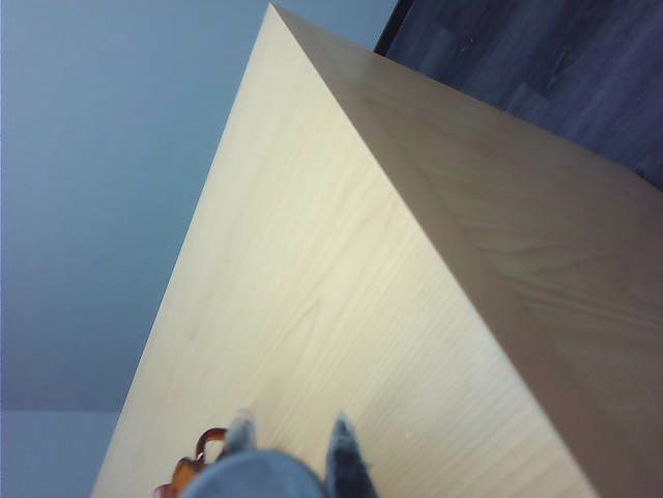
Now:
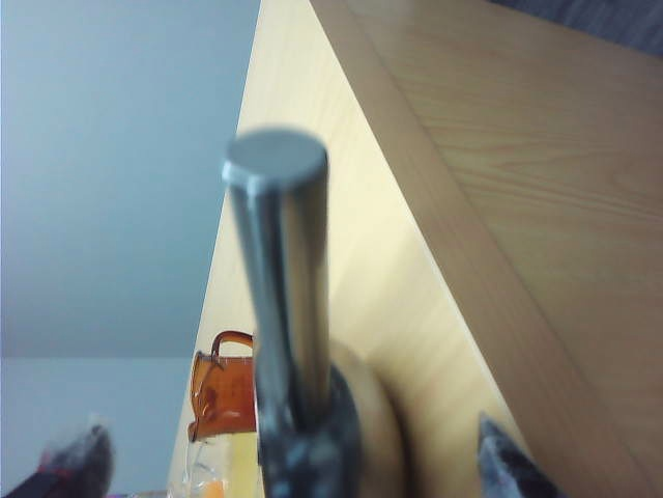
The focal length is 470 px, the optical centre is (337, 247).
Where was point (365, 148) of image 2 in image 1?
[409, 246]
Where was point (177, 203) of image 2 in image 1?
[105, 244]
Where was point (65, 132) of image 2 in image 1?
out of view
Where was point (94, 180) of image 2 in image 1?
[13, 212]
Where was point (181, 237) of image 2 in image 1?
[105, 279]
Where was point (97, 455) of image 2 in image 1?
on the gripper
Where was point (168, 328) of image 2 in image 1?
[76, 378]
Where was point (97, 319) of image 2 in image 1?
out of view
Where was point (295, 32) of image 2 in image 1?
[299, 106]
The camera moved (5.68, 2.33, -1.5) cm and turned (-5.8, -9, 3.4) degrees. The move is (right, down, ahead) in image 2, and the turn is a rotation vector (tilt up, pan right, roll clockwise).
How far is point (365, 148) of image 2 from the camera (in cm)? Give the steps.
Same point in image 1: (409, 246)
Lens distortion: small
With the camera's turn undone = (409, 246) rotated by (5.8, 9, -3.4) degrees = (486, 191)
Disparity in x = 486 − 365 = 121 px
Pixels from centre = 486 − 337 = 149 px
Depth = (focal length × move right − pixels from centre × move ahead) / disparity = (470 × 5.68 − 149 × (-1.5)) / 121 = (2669.6 − (-223.5)) / 121 = 2893.1 / 121 = 23.9 cm
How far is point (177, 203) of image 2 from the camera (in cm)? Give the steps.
Same point in image 1: (105, 244)
Lens distortion: small
With the camera's turn undone = (105, 244) rotated by (5.8, 9, -3.4) degrees = (189, 209)
Disparity in x = 189 − 177 = 12 px
Pixels from centre = 189 − 337 = -148 px
Depth = (focal length × move right − pixels from centre × move ahead) / disparity = (470 × 5.68 − (-148) × (-1.5)) / 12 = (2669.6 − 222) / 12 = 2447.6 / 12 = 204.0 cm
